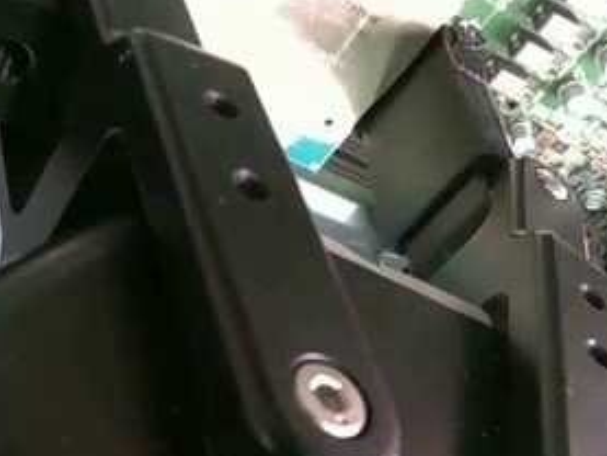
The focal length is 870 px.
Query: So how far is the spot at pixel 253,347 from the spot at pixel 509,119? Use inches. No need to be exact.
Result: approximately 9 inches
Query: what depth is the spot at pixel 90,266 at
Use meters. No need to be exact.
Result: approximately 0.08 meters
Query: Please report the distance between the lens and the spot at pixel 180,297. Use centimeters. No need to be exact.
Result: approximately 8 centimeters
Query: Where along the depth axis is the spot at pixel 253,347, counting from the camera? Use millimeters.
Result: approximately 72 millimeters
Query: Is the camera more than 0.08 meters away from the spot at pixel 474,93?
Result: yes
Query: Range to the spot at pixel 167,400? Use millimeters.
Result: approximately 74 millimeters
